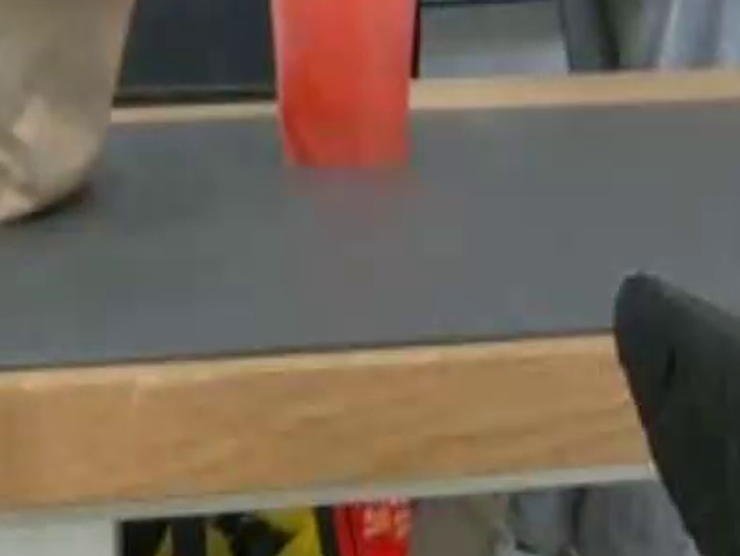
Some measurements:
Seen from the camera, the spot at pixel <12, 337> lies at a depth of 20.6 centimeters.
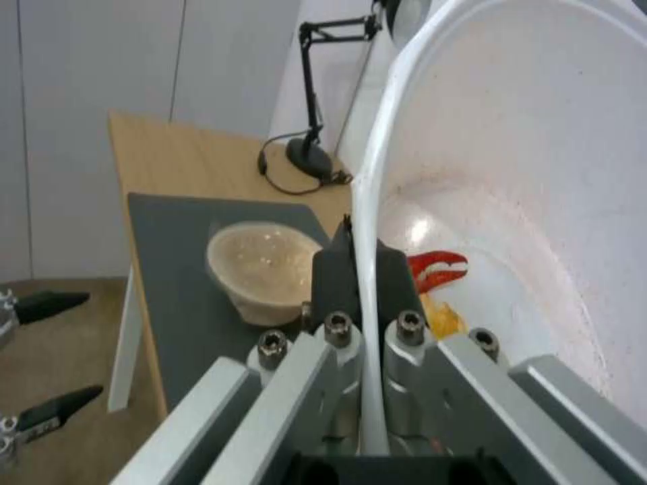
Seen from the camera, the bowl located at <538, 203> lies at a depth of 20.8 centimeters.
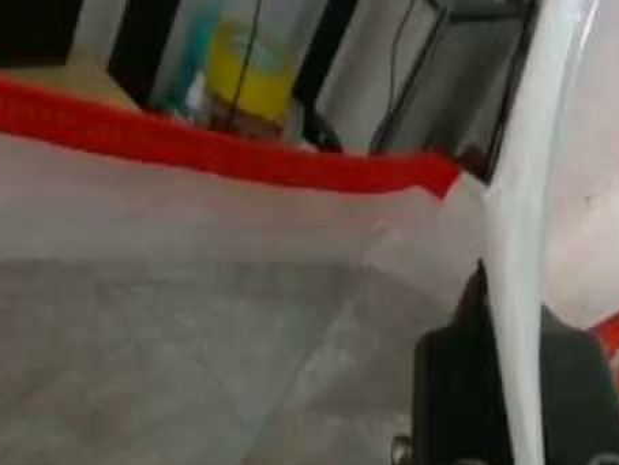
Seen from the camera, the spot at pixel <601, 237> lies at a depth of 17.7 centimeters.
